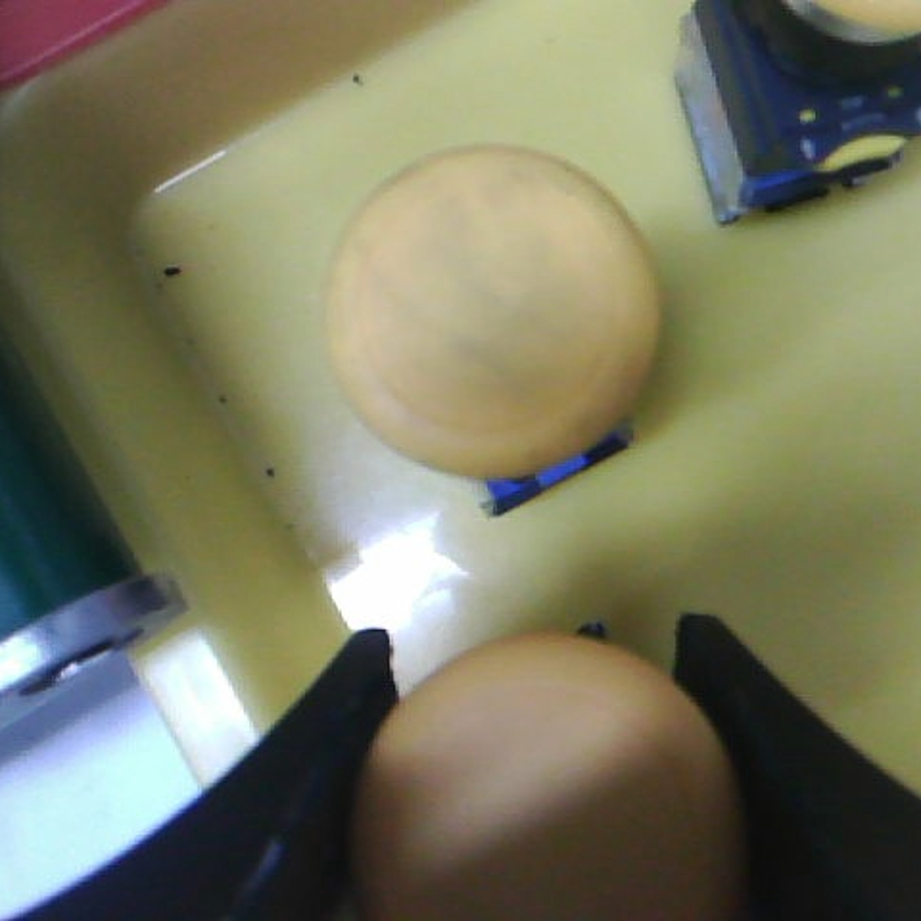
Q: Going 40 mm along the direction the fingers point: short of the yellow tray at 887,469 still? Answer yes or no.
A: yes
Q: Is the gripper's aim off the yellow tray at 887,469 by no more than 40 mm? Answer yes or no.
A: no
